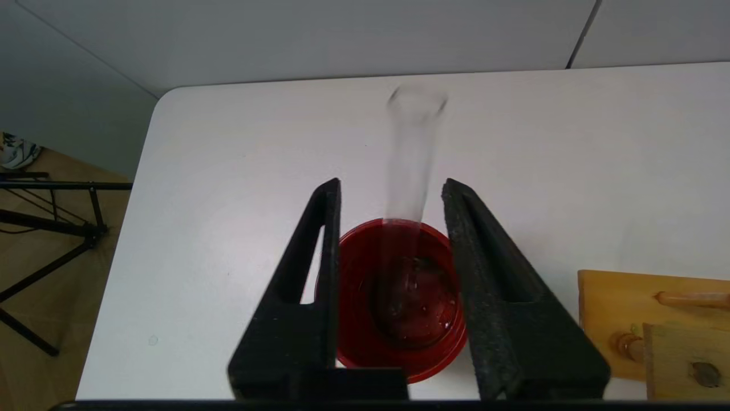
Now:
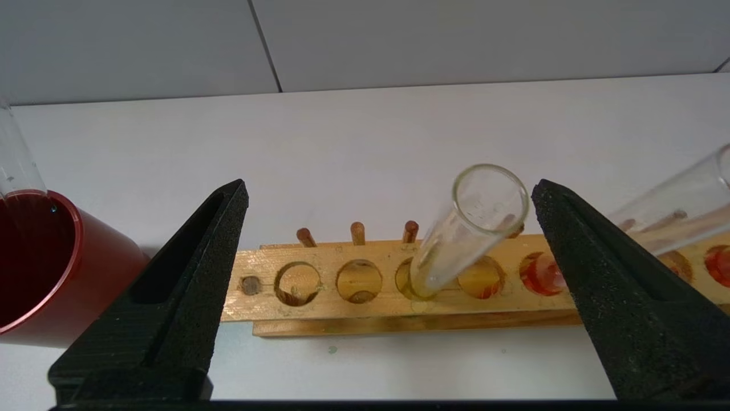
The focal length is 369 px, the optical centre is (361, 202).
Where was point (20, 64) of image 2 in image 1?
[294, 44]
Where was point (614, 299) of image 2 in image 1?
on the gripper
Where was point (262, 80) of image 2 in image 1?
[554, 55]
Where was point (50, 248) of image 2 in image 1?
[372, 258]
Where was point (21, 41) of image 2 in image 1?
[309, 22]
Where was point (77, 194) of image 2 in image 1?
[348, 184]
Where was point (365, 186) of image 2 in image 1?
[701, 200]
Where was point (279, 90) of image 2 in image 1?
[566, 65]
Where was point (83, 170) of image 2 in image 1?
[348, 157]
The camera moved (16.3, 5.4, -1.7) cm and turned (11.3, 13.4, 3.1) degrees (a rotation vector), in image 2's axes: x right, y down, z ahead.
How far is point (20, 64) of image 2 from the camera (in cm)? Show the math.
Match in image 1: (294, 44)
Lens distortion: small
With the camera's turn undone = (294, 44) rotated by (-11.3, -13.4, -3.1) degrees = (200, 123)
Parallax in x = 200 − 20 = 180 px
Pixels from centre = 200 − 361 = -161 px
Depth = (focal length × move right − pixels from centre × move ahead) / parallax = (369 × 16.3 − (-161) × (-1.7)) / 180 = (6014.7 − 273.7) / 180 = 5741 / 180 = 31.9 cm
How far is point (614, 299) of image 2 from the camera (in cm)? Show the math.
Match in image 1: it moves with the camera, so can't triangulate
Depth by eye ≈ 8.0 cm
